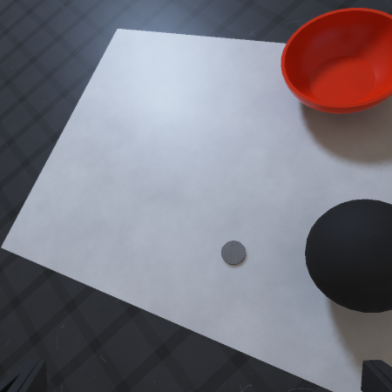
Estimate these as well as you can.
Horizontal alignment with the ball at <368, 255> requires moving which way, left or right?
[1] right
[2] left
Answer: [1] right
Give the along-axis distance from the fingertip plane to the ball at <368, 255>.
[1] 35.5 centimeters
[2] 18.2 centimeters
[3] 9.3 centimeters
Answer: [3] 9.3 centimeters
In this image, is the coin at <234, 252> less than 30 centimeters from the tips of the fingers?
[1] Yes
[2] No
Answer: [1] Yes
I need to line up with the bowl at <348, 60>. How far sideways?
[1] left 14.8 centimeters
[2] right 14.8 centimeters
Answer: [2] right 14.8 centimeters
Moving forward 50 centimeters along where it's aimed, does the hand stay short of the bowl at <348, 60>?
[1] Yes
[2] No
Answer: [2] No
